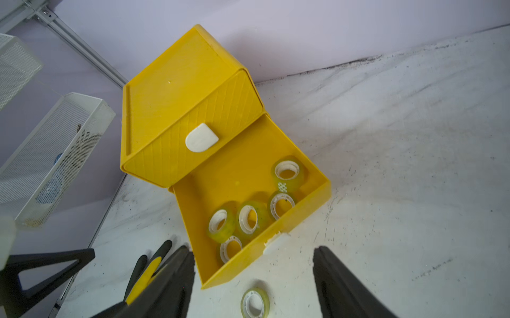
<question>If the end effector travels 4 centimeters straight along where it's pointed, does it stop short of the thin yellow-green tape roll at pixel (x=255, y=299)?</question>
<answer>yep</answer>
<question>On which side, left or right, of the fingers is the yellow tape roll at pixel (x=218, y=233)?</question>
<answer>left</answer>
<question>How much should the claw move across and up or down to aim at the thin yellow-green tape roll at pixel (x=255, y=299)? (Unit: centimeters)</question>
<answer>right by 0.5 centimeters / down by 23.6 centimeters</answer>
<question>Looking down the gripper's axis, how far ahead of the tips is the yellow tape roll at pixel (x=218, y=233)? (Unit: centimeters)</question>
<answer>about 11.5 centimeters</answer>
